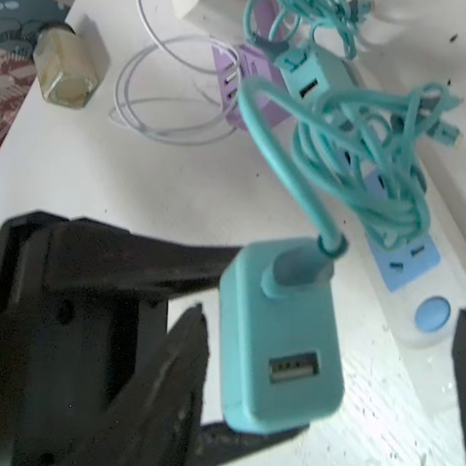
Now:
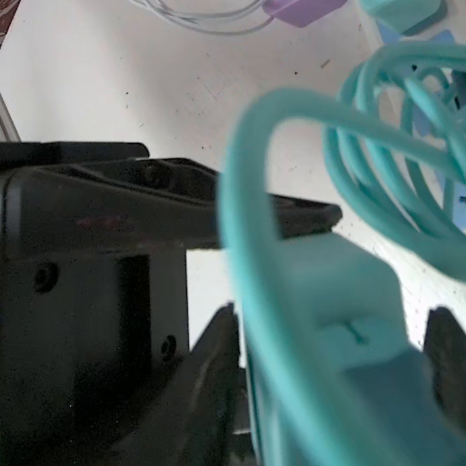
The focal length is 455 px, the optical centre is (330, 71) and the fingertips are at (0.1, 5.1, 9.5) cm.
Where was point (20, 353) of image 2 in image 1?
[39, 373]
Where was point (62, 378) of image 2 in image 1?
[65, 400]
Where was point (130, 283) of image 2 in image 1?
[120, 337]
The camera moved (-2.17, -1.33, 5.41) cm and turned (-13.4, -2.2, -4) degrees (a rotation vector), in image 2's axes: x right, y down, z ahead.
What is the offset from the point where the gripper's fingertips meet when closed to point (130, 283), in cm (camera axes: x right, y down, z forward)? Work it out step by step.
Same point in image 1: (120, 337)
Lens distortion: small
Corrected for the turn = (120, 337) rotated by (13.4, 2.2, 4) degrees = (147, 194)
Parallax in y = 194 - 283 = -89 px
Pixels from centre = 194 - 71 = 123 px
Depth = (focal length * move down - pixels from centre * move ahead) / parallax = (455 * (-1.33) - 123 * 5.41) / (-89) = (-605.15 - 665.43) / (-89) = -1270.58 / (-89) = 14.3 cm
Right of the camera: about -6.3 cm
Down from the camera: about 6.2 cm
Offset = (right, down, depth) - fingertips = (-6.3, 6.2, 14.3) - (0.1, 5.1, 9.5) = (-6.4, 1.1, 4.8) cm
Would closing now pinch that exact spot? no
